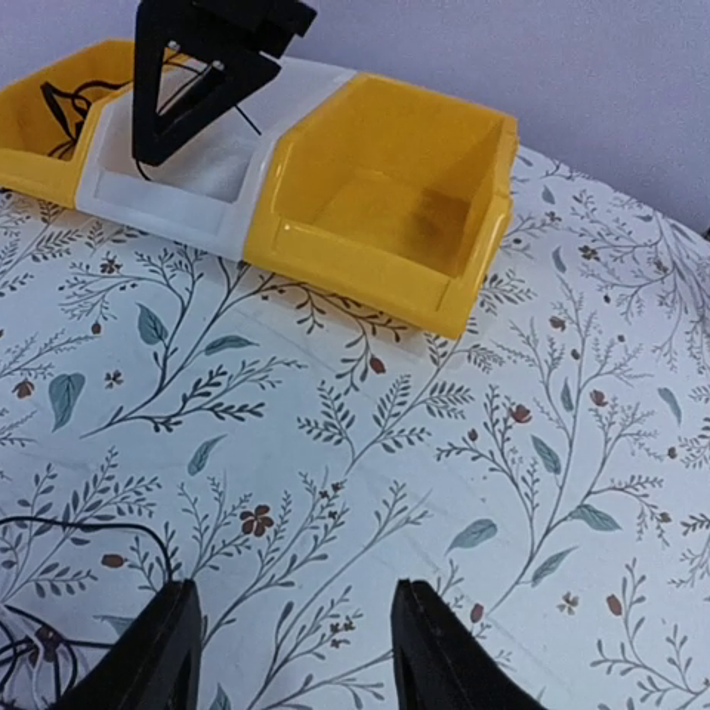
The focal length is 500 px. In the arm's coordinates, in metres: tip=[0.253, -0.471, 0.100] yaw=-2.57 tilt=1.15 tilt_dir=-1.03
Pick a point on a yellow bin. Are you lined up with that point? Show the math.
Yellow bin: pixel (383, 206)
Where the gripper would land if lowered straight down: (279, 650)
Error right in the picture ≈ 0.068 m
Error up in the picture ≈ 0.281 m
Picture right, in the arm's axes = (cos(yaw), sin(yaw)) = (cos(-2.57), sin(-2.57)) = (-0.841, -0.541)
Picture up, in the arm's axes = (-sin(yaw), cos(yaw)) = (0.541, -0.841)
Move = error right × picture right + error up × picture up = 0.068 × (-0.841, -0.541) + 0.281 × (0.541, -0.841) = (0.095, -0.273) m
Goal = tip + move = (0.253, -0.471) + (0.095, -0.273) = (0.348, -0.744) m
Length of the move = √(0.095² + (-0.273)²) = 0.289 m
Lined up (within 0.02 m)? 0.289 ≥ 0.02, so no
